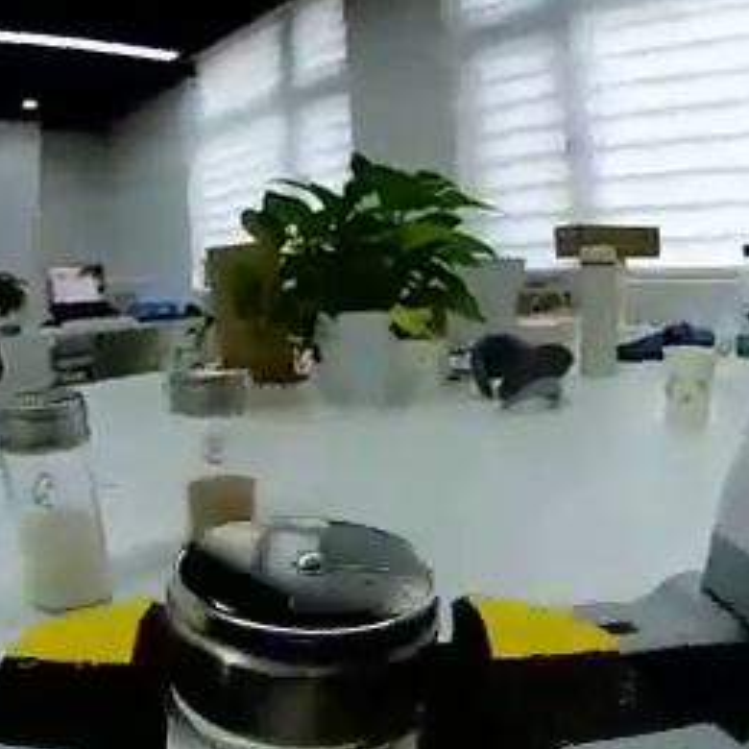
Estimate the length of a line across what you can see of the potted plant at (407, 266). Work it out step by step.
Real span ≈ 31.3 cm
Edges: (279, 311), (480, 242)
Span in the image = √((480 − 279)² + (311 − 242)²) = 213 px
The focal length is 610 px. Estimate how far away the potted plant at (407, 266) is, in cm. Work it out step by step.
Depth = focal length × real span / span in the image = 610 × 31.3 / 213 = 89.6 cm
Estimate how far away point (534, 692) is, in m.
0.068
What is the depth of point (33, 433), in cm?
28.5
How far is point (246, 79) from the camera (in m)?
3.687
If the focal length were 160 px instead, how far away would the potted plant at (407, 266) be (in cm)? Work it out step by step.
Depth = focal length × real span / span in the image = 160 × 31.3 / 213 = 23.5 cm
